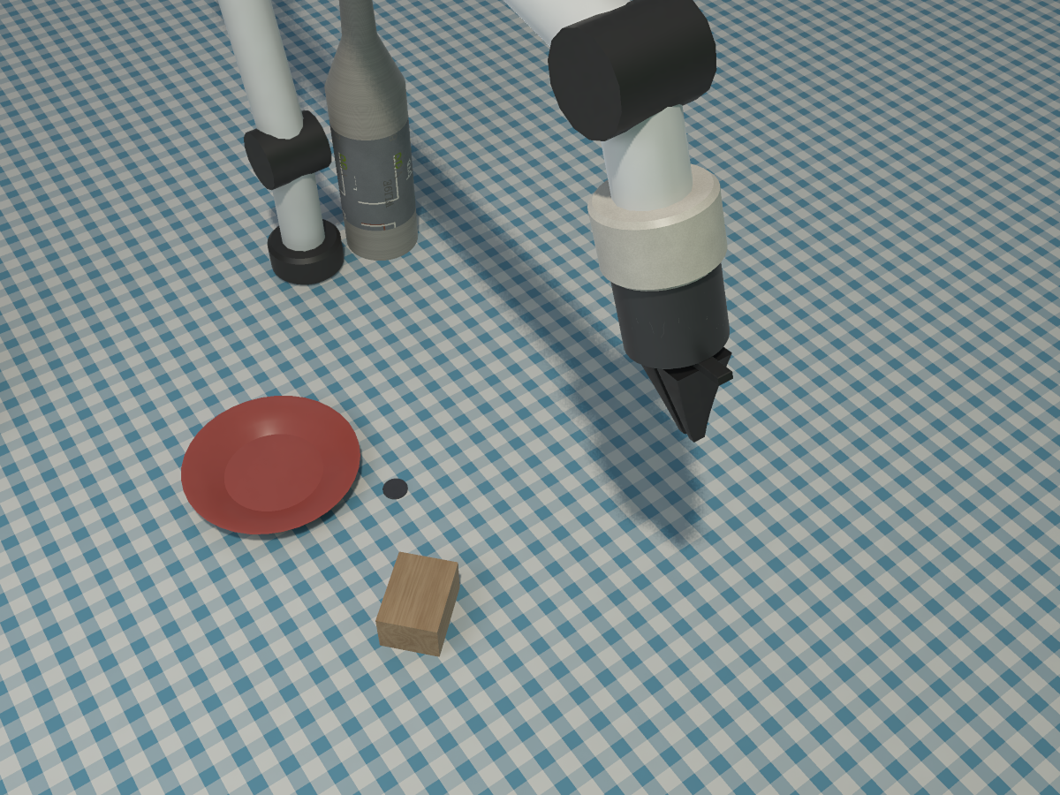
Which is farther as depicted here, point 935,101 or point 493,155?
point 935,101

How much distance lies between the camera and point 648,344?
2.040ft

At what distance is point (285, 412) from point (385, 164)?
26.2cm

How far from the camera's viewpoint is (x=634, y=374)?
3.484 ft

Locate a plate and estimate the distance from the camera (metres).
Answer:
(270,465), 0.979 metres

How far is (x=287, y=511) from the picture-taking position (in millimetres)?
942

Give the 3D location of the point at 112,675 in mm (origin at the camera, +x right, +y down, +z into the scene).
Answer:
(-317, 211, 848)

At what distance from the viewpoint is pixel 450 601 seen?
86.8cm

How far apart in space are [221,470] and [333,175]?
1.411 feet

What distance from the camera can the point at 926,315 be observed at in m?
1.120

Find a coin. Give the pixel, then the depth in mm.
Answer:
[395, 488], 966 mm

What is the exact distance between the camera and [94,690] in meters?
0.839

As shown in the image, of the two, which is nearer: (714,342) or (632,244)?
(632,244)

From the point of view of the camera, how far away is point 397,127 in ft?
3.480

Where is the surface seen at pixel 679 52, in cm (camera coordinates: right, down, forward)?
(7.2, -16.5, 53.4)

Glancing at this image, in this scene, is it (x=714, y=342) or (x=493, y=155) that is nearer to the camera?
(x=714, y=342)

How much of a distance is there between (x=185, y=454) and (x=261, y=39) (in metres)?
0.368

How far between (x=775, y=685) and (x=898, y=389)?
0.344 meters

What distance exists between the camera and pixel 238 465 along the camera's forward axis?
978mm
